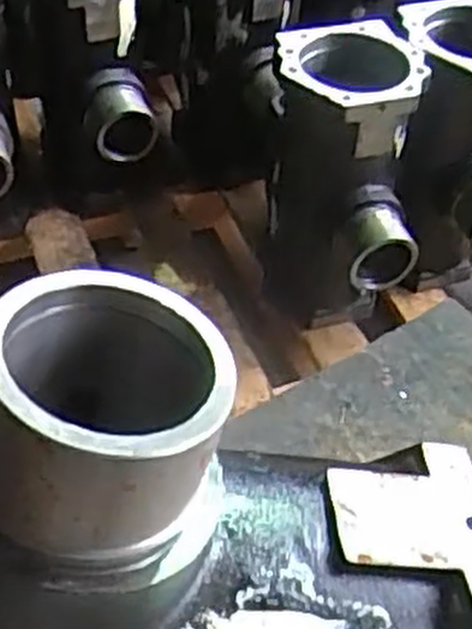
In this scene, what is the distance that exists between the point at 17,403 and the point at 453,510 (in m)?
0.235

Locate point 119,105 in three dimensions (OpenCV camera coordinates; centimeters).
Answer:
(-17.0, -30.6, 130.7)

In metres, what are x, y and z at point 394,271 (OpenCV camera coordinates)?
(0.209, -0.057, 1.187)

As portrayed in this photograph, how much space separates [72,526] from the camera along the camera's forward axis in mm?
327

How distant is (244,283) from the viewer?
1.642 metres

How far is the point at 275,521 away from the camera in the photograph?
0.415 metres

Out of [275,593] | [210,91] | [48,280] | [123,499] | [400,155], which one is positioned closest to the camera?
[123,499]

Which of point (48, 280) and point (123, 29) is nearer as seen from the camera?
point (48, 280)

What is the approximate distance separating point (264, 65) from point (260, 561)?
3.440ft

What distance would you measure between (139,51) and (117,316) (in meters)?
1.317

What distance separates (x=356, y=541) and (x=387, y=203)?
2.651ft

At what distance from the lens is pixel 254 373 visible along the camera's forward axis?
128.8 cm

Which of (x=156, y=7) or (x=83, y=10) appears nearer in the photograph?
(x=83, y=10)

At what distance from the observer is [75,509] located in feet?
1.059

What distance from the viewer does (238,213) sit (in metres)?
1.568

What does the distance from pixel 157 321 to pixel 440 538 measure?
172 mm

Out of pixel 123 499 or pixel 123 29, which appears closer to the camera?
pixel 123 499

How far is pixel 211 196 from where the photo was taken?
1554 mm

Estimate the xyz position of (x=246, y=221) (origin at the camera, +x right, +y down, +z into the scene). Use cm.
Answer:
(1.9, -16.4, 157.6)

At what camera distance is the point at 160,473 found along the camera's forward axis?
0.316 metres

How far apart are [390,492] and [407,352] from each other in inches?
17.02

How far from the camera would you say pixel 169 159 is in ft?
5.041

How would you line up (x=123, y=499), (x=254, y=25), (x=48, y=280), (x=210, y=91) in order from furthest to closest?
(x=210, y=91) → (x=254, y=25) → (x=48, y=280) → (x=123, y=499)
